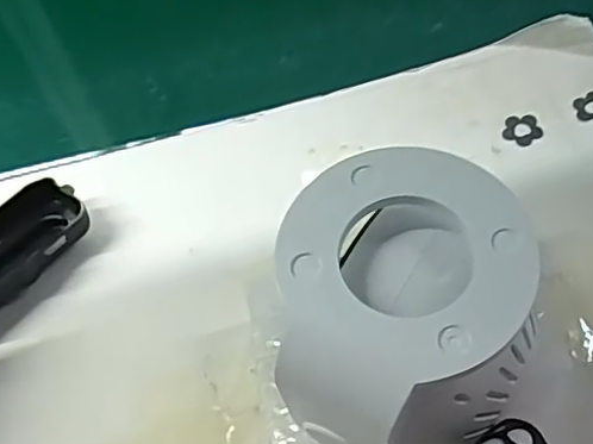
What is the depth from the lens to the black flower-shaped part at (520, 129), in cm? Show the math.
Edges: (501, 132), (543, 132)
Real size across the view ≈ 2.9 cm
Apparent size = 543 − 501 = 42 px
Focal length ≈ 680 px
Distance = focal length × real size ÷ apparent size = 680 × 2.9 ÷ 42 = 47.0 cm
